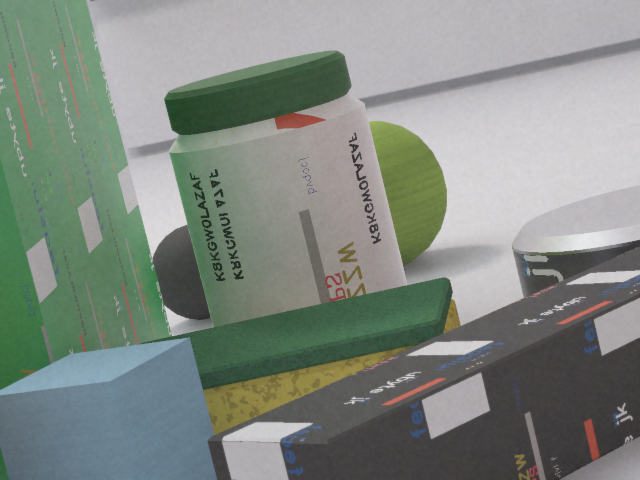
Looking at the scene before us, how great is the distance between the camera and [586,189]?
0.984 metres

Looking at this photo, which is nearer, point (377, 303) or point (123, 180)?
point (377, 303)

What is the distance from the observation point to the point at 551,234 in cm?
67.6

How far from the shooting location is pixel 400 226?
86.6 cm

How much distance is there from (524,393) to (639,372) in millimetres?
44

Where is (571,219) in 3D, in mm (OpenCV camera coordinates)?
(81, -7, 695)

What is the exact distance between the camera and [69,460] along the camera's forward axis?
586mm

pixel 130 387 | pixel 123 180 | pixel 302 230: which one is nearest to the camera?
pixel 130 387

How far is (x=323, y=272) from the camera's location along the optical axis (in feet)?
2.373

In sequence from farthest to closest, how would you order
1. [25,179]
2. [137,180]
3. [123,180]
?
[137,180]
[123,180]
[25,179]

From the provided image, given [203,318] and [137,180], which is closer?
[203,318]

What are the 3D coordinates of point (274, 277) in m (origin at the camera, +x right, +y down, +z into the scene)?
(-0.015, 0.013, 0.724)

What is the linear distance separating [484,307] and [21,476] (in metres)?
0.228

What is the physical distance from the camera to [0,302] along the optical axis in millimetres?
625

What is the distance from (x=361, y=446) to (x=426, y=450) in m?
0.021

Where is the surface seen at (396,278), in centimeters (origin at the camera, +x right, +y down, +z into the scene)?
(2.6, 1.3, 74.3)

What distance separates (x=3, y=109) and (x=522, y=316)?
17.3 centimetres

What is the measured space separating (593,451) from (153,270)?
0.314 m

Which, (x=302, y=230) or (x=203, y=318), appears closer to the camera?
(x=302, y=230)

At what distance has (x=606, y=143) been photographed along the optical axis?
112.2cm

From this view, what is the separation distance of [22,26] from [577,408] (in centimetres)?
24.6

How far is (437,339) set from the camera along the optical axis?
22.08 inches

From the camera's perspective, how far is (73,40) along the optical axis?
76.8cm
